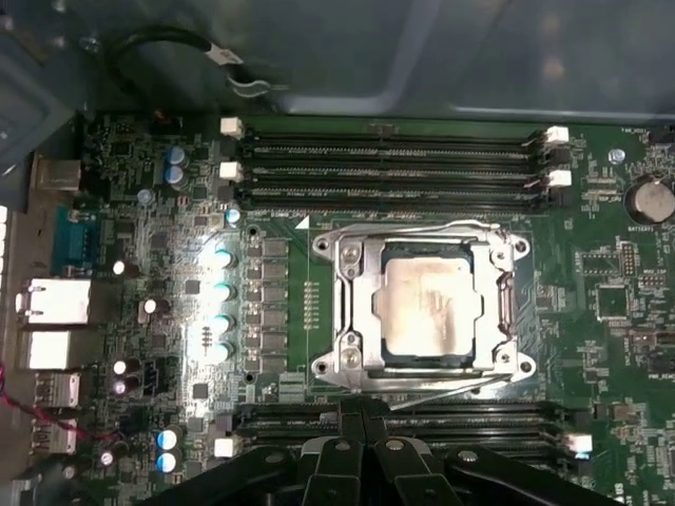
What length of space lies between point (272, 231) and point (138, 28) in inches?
3.66

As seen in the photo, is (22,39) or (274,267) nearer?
(22,39)

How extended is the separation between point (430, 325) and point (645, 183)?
0.417 feet

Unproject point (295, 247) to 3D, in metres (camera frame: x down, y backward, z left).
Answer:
(-0.005, -0.194, 0.018)

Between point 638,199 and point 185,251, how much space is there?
0.709ft

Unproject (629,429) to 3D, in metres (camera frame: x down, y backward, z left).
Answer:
(0.080, -0.192, -0.137)

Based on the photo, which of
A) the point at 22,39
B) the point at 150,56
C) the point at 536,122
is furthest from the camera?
the point at 536,122

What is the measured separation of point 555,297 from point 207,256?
0.539ft

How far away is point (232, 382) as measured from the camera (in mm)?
186

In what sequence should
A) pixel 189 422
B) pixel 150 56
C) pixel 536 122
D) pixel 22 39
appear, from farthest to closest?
pixel 536 122
pixel 189 422
pixel 150 56
pixel 22 39

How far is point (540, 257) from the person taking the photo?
0.654ft

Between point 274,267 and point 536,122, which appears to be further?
point 536,122

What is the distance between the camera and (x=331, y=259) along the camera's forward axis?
0.632ft

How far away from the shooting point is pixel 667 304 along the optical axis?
0.200m

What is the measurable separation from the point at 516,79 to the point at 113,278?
19.3 cm

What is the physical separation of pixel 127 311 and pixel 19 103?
0.093m

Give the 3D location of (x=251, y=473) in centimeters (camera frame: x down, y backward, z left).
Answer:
(5.1, -9.7, 2.0)

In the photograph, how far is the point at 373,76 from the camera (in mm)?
176

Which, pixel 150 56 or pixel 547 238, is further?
pixel 547 238

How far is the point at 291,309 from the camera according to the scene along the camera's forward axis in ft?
0.626

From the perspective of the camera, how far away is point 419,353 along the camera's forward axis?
0.604ft

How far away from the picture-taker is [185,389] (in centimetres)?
18.4

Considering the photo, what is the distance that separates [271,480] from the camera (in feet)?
0.327
